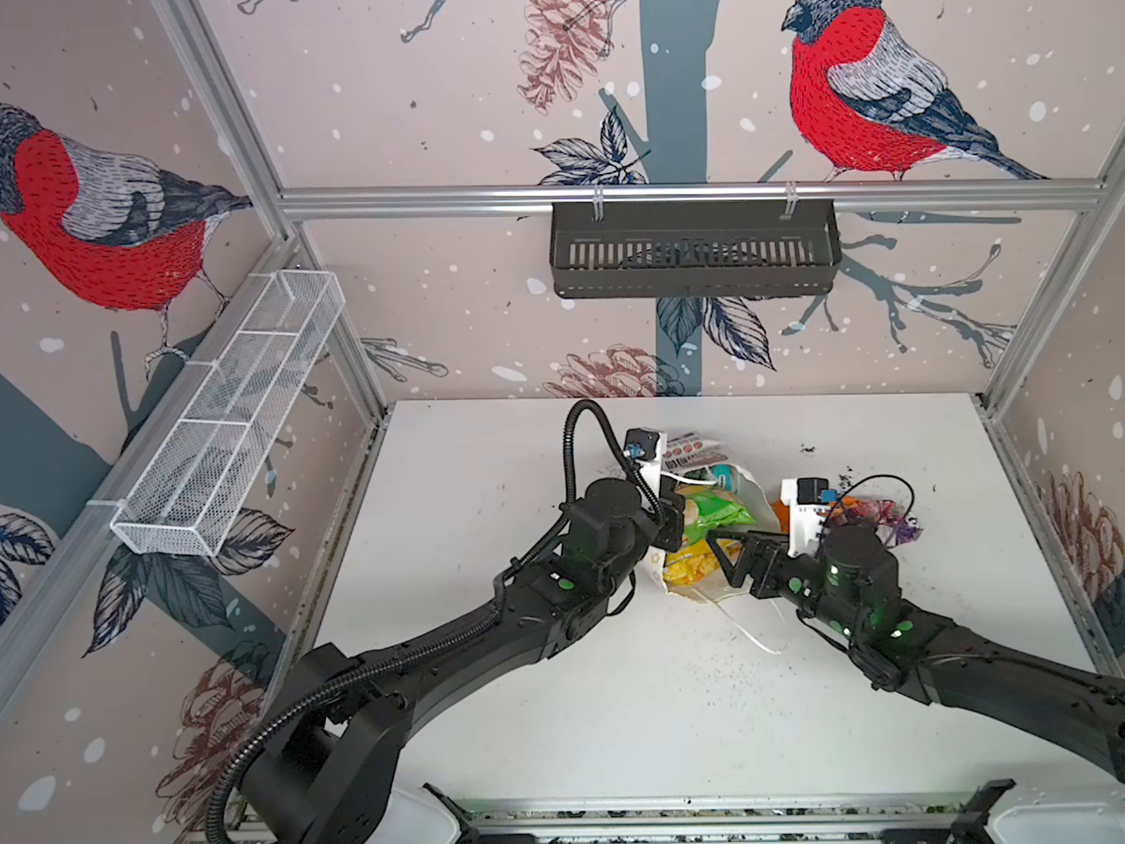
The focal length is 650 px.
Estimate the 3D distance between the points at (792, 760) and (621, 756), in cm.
21.8
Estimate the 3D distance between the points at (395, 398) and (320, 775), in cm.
92.4
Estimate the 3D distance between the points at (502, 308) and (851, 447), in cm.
66.2
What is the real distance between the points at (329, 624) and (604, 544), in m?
0.570
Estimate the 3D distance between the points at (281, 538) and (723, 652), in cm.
68.3
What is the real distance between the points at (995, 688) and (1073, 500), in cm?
64.4
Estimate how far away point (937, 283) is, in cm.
108.2
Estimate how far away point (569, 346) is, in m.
1.176
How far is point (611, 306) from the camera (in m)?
1.121
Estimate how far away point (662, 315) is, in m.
1.137
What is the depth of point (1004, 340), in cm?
116.8
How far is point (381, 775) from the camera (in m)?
0.433
